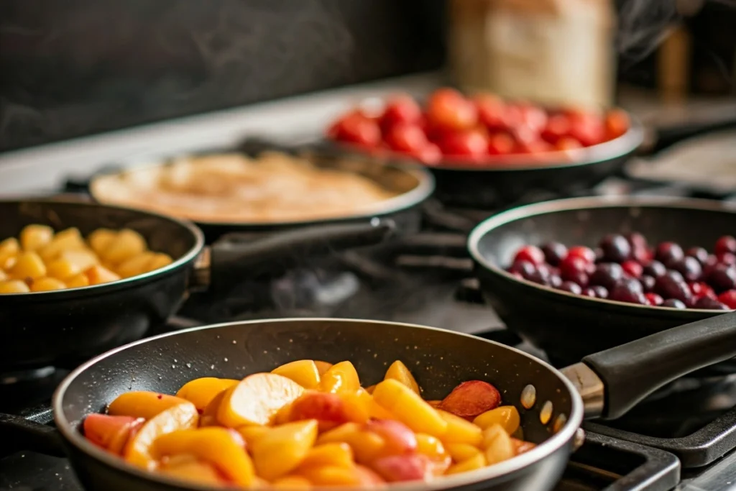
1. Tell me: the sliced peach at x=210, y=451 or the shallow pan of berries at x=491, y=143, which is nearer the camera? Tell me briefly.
The sliced peach is nearer the lens.
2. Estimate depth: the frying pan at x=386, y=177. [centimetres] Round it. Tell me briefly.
Roughly 113 centimetres from the viewpoint.
